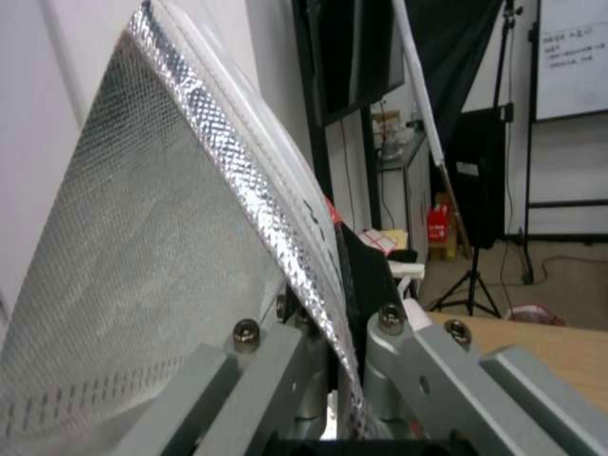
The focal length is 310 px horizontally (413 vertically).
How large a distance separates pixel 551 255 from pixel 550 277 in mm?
263

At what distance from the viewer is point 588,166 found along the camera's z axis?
85.45 inches

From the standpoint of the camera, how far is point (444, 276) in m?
2.304

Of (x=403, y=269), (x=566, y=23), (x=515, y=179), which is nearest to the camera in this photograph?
(x=403, y=269)

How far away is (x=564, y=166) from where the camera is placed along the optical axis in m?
2.228

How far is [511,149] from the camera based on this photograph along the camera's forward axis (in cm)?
227.0

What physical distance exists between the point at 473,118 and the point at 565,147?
2.124 feet

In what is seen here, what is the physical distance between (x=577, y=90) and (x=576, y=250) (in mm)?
878

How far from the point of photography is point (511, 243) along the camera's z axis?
2.440 m

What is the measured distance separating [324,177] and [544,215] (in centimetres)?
223.3

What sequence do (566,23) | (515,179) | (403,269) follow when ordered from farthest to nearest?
(515,179)
(566,23)
(403,269)

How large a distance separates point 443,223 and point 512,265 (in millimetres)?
527

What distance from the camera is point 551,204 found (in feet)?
7.555

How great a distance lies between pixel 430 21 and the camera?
39.77 inches

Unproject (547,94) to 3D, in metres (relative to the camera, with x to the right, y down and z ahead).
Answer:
(1.522, -0.641, 1.919)

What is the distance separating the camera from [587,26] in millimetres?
1752

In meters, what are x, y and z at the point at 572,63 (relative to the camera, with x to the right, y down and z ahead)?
(1.596, -0.750, 1.826)

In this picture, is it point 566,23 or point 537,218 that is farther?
point 537,218

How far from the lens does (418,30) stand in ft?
3.332

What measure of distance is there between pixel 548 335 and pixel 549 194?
216.1 cm

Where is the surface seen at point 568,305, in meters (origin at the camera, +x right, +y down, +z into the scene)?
(1.543, 0.339, 1.792)

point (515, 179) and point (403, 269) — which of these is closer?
point (403, 269)

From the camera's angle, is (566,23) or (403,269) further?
(566,23)
